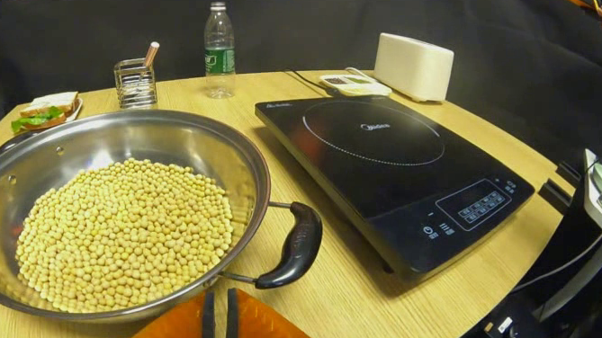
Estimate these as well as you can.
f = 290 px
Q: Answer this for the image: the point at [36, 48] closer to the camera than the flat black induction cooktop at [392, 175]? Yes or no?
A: no
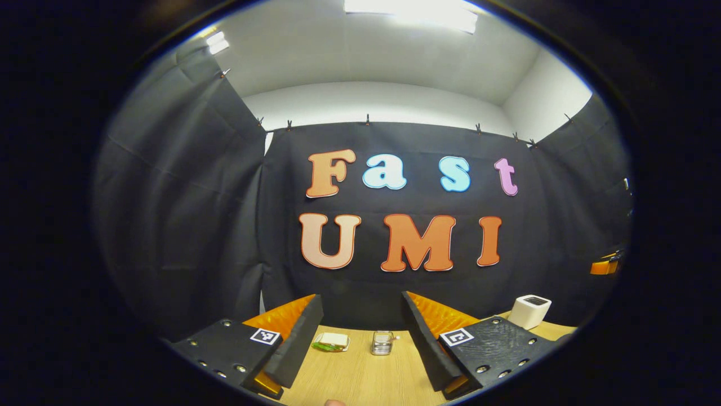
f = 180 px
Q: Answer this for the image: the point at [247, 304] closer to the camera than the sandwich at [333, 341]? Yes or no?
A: no
